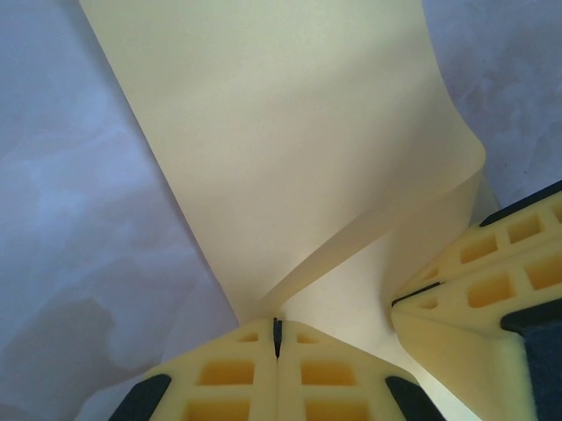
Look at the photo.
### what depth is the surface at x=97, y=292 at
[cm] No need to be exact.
about 9 cm

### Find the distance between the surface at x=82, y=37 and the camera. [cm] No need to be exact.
about 9 cm

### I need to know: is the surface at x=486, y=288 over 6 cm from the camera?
yes

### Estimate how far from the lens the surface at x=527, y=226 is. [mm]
about 92 mm

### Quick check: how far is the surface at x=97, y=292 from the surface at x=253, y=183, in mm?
about 49 mm

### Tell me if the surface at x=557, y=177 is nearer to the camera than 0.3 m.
yes

